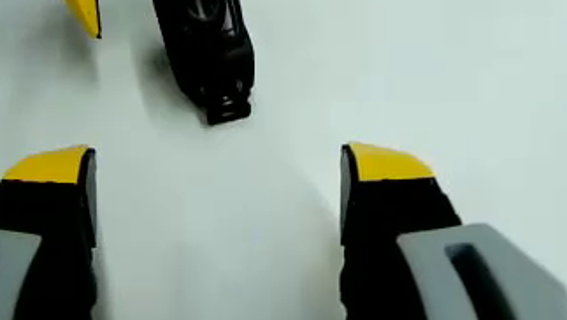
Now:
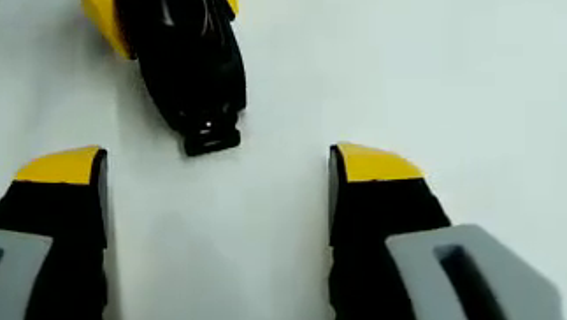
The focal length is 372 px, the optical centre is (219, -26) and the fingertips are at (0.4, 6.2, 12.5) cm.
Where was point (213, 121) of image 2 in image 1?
[230, 97]
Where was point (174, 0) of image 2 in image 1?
[206, 0]
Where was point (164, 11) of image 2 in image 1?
[198, 8]
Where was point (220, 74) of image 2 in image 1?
[228, 59]
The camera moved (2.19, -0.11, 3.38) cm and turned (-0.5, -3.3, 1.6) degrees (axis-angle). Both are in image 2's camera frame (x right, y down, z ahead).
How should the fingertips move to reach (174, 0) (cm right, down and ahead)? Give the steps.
Match in image 1: (206, 0)
Lens distortion: small
Without the rotation = (206, 0) rotated by (0.5, 3.3, -1.6) degrees = (228, -3)
Parallax in x = 228 - 174 = 54 px
Pixels from centre = 228 - 219 = 9 px
Depth = (focal length * move right - pixels from centre * move ahead) / parallax = (372 * 2.19 - 9 * 3.38) / 54 = (814.68 - 30.42) / 54 = 784.26 / 54 = 14.5 cm
Right of the camera = (x - centre x) * depth / focal length = (174 - 219) * 14.5 / 372 = -1.8 cm
Down from the camera = (y - centre y) * depth / focal length = (0 - (-26)) * 14.5 / 372 = 1.0 cm
From the fingertips = (right, down, depth) - fingertips = (-1.8, 1.0, 14.5) - (0.4, 6.2, 12.5) = (-2.2, -5.2, 2.0) cm
Between the fingers? no
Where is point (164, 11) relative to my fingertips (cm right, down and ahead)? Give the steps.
Match in image 1: (198, 8)
Lens distortion: small
Without the rotation = (198, 8) rotated by (0.5, 3.3, -1.6) degrees = (220, 5)
Parallax in x = 220 - 164 = 56 px
Pixels from centre = 220 - 219 = 1 px
Depth = (focal length * move right - pixels from centre * move ahead) / parallax = (372 * 2.19 - 1 * 3.38) / 56 = (814.68 - 3.38) / 56 = 811.3 / 56 = 14.5 cm
Right of the camera = (x - centre x) * depth / focal length = (164 - 219) * 14.5 / 372 = -2.1 cm
Down from the camera = (y - centre y) * depth / focal length = (11 - (-26)) * 14.5 / 372 = 1.4 cm
From the fingertips = (right, down, depth) - fingertips = (-2.1, 1.4, 14.5) - (0.4, 6.2, 12.5) = (-2.5, -4.8, 2.0) cm
Between the fingers? no
